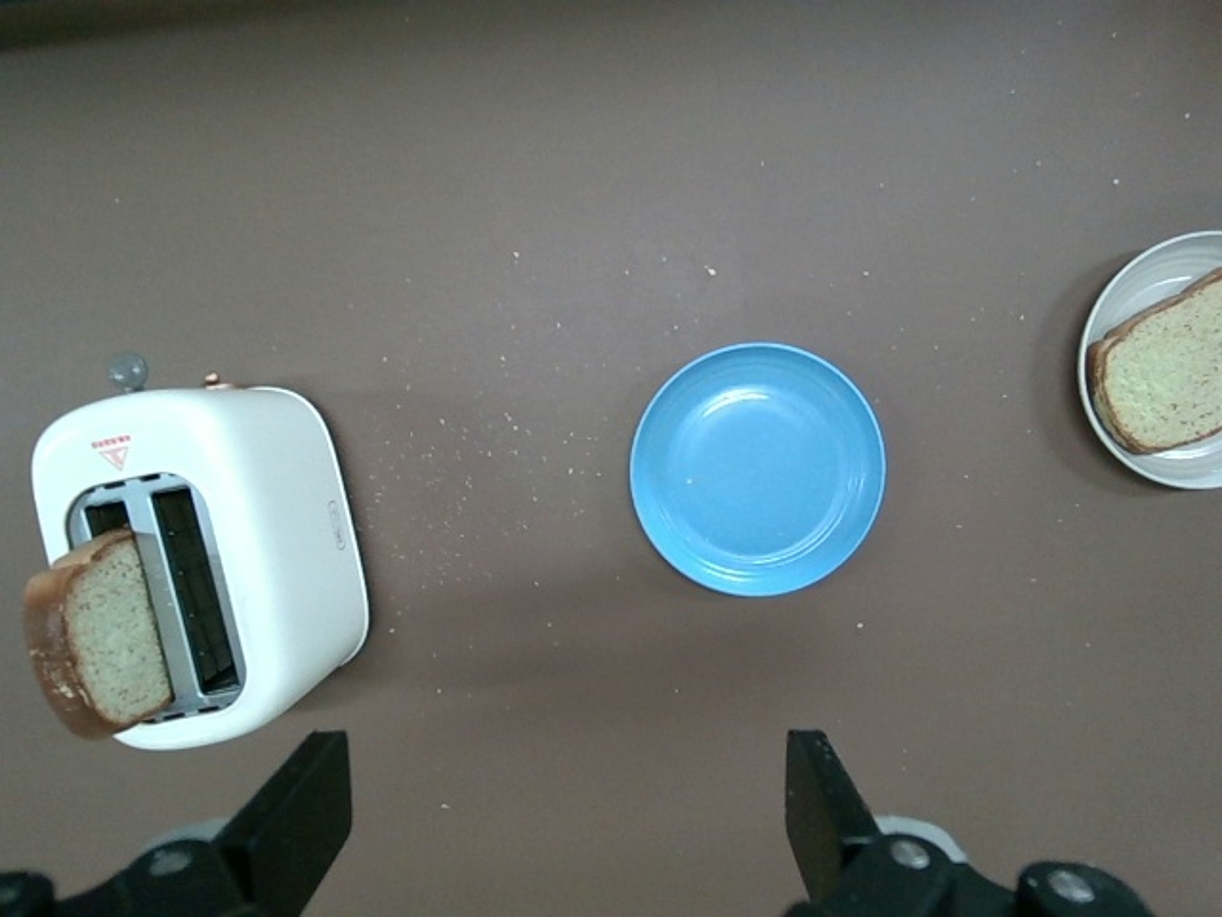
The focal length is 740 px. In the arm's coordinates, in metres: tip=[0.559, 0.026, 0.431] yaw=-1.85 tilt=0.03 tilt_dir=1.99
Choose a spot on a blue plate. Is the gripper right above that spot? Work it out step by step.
Blue plate: pixel (757, 447)
Where the gripper would land: (616, 487)
Error right in the picture ≈ 0.113 m
Error up in the picture ≈ 0.031 m
Picture right, in the arm's axes = (cos(yaw), sin(yaw)) = (cos(-1.85), sin(-1.85)) = (-0.276, -0.961)
Picture up, in the arm's axes = (-sin(yaw), cos(yaw)) = (0.961, -0.276)
Move = error right × picture right + error up × picture up = 0.113 × (-0.276, -0.961) + 0.031 × (0.961, -0.276) = (-0.001, -0.117) m
Goal = tip + move = (0.559, 0.026) + (-0.001, -0.117) = (0.558, -0.091) m
Length of the move = √((-0.001)² + (-0.117)²) = 0.117 m
Lined up (within 0.02 m)? 0.117 ≥ 0.02, so no
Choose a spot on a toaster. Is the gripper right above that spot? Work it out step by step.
Toaster: pixel (222, 478)
Where the gripper would land: (616, 487)
Error right in the picture ≈ -0.231 m
Error up in the picture ≈ 0.030 m
Picture right, in the arm's axes = (cos(yaw), sin(yaw)) = (cos(-1.85), sin(-1.85)) = (-0.276, -0.961)
Picture up, in the arm's axes = (-sin(yaw), cos(yaw)) = (0.961, -0.276)
Move = error right × picture right + error up × picture up = -0.231 × (-0.276, -0.961) + 0.030 × (0.961, -0.276) = (0.093, 0.214) m
Goal = tip + move = (0.559, 0.026) + (0.093, 0.214) = (0.652, 0.240) m
Length of the move = √(0.093² + 0.214²) = 0.233 m
Lined up (within 0.02 m)? 0.233 ≥ 0.02, so no
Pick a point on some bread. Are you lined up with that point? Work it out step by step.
Bread: pixel (90, 621)
Where the gripper would land: (616, 487)
Error right in the picture ≈ -0.282 m
Error up in the picture ≈ -0.041 m
Picture right, in the arm's axes = (cos(yaw), sin(yaw)) = (cos(-1.85), sin(-1.85)) = (-0.276, -0.961)
Picture up, in the arm's axes = (-sin(yaw), cos(yaw)) = (0.961, -0.276)
Move = error right × picture right + error up × picture up = -0.282 × (-0.276, -0.961) + (-0.041) × (0.961, -0.276) = (0.038, 0.282) m
Goal = tip + move = (0.559, 0.026) + (0.038, 0.282) = (0.597, 0.308) m
Length of the move = √(0.038² + 0.282²) = 0.285 m
Lined up (within 0.02 m)? 0.285 ≥ 0.02, so no
